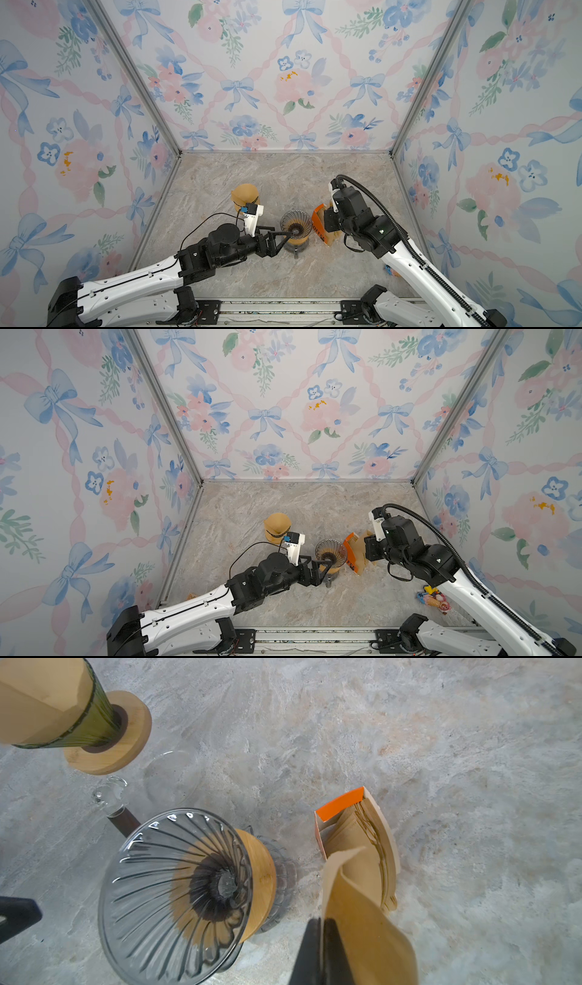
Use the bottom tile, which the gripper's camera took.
**Question:** Give the along-axis distance from the fingertip plane to the orange filter box @ [339, 806]. [inches]
**Answer:** 5.8 in

**Question:** The orange filter box @ [339, 806], left or right of the fingertips, and how much in inches?
**Answer:** 0.8 in to the right

